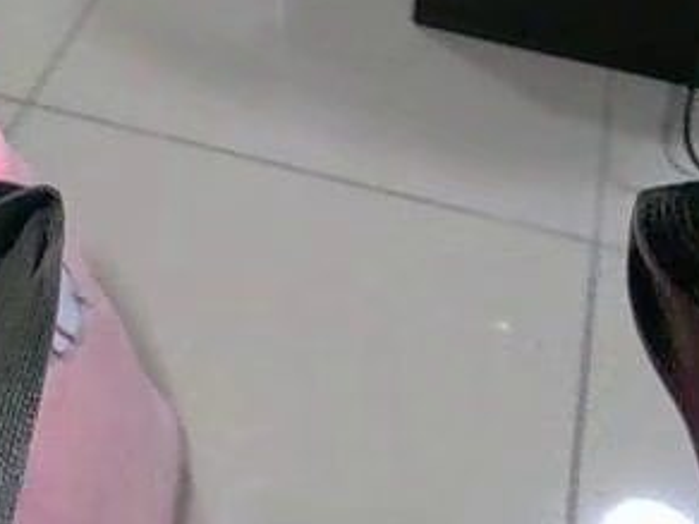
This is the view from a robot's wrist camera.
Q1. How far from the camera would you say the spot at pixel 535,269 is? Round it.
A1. 87 cm.

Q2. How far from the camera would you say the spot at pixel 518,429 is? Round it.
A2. 79 cm.

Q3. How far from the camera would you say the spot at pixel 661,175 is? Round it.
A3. 93 cm.

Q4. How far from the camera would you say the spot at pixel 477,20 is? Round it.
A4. 100 cm.

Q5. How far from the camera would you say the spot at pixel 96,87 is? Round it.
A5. 94 cm.

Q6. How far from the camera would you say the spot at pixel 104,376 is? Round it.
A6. 54 cm.

